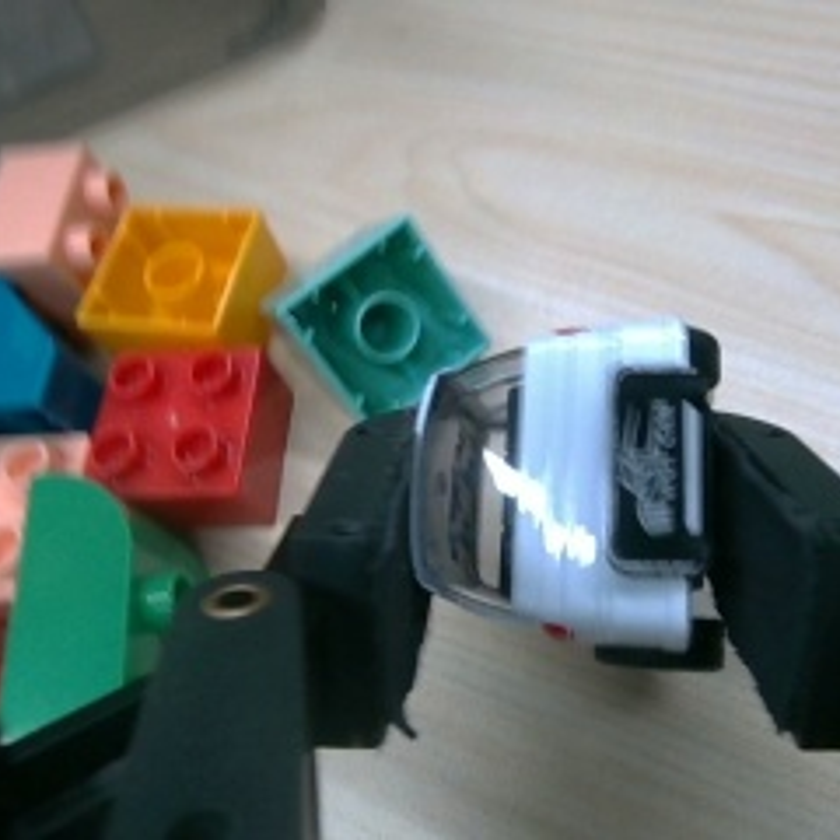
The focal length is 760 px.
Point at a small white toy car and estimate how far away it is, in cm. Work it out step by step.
Position in the image: (551, 477)
Edge pixels: (565, 334), (565, 635)
Apparent size = 635 - 334 = 301 px
True size ~ 3.5 cm
Depth = focal length * true size / apparent size = 760 * 3.5 / 301 = 8.8 cm
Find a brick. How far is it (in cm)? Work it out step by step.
Position in the image: (176, 393)
Edge pixels: (189, 355), (189, 526)
Apparent size = 526 - 355 = 171 px
True size ~ 3.4 cm
Depth = focal length * true size / apparent size = 760 * 3.4 / 171 = 15.1 cm
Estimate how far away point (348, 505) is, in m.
0.079
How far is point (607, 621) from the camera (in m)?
0.082
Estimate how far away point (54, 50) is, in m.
0.230
